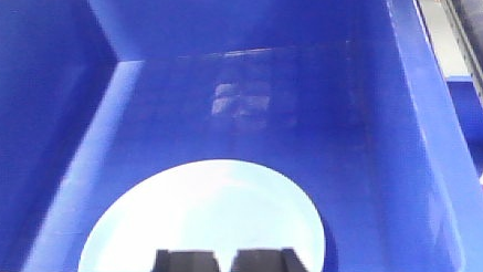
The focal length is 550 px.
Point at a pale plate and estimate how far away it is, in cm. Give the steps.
Position in the image: (200, 219)
Edge pixels: (102, 216), (319, 216)
Apparent size = 319 − 102 = 217 px
Physical size ≈ 17.7 cm
Depth = focal length × physical size / apparent size = 550 × 17.7 / 217 = 44.9 cm
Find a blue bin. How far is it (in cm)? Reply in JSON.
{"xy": [421, 103], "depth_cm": 27.9}
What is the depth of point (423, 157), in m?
0.26
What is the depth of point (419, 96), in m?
0.28
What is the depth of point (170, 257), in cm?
10.6
